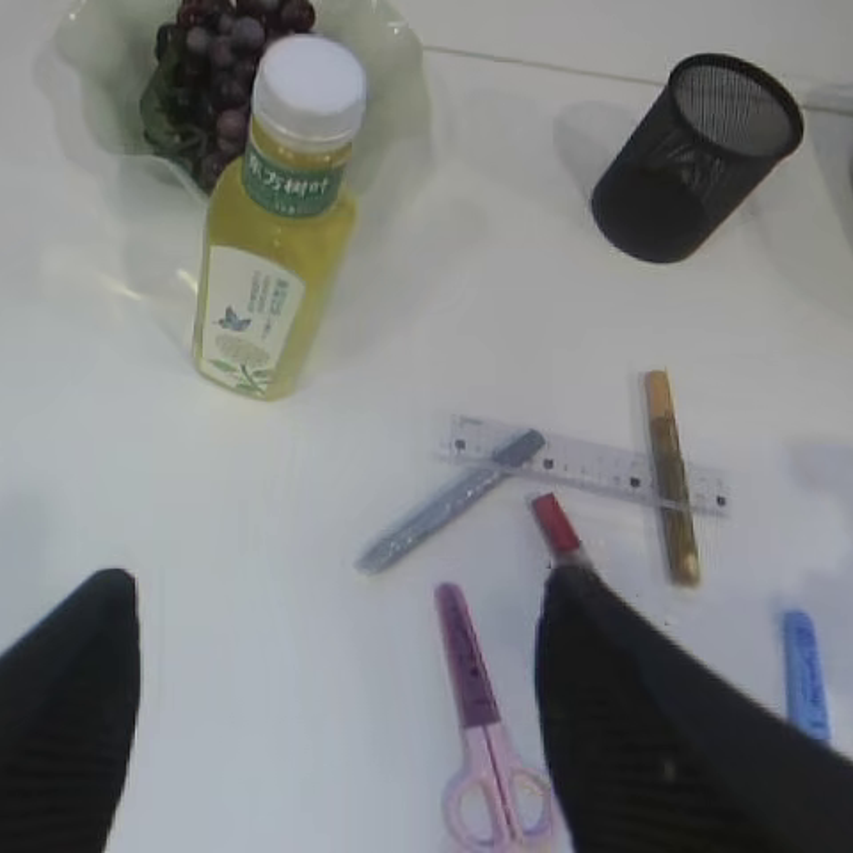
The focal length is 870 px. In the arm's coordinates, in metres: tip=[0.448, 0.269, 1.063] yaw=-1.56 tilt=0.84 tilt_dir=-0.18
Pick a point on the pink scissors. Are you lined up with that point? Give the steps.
Pink scissors: at (486, 729)
Spot straight below the gripper: (184, 761)
Offset right in the image ≈ 0.139 m
Offset up in the image ≈ 0.016 m
Image right, in the arm's axes = (cos(yaw), sin(yaw)) = (cos(-1.56), sin(-1.56)) = (0.011, -1.000)
Image up, in the arm's axes = (-sin(yaw), cos(yaw)) = (1.000, 0.011)
Move = offset right × image right + offset up × image up = 0.139 × (0.011, -1.000) + 0.016 × (1.000, 0.011) = (0.018, -0.139) m
Target = tip + move = (0.448, 0.269) + (0.018, -0.139) = (0.466, 0.130) m
Length of the move = √(0.018² + (-0.139)²) = 0.140 m
Lined up (within 0.02 m)? 0.140 ≥ 0.02, so no
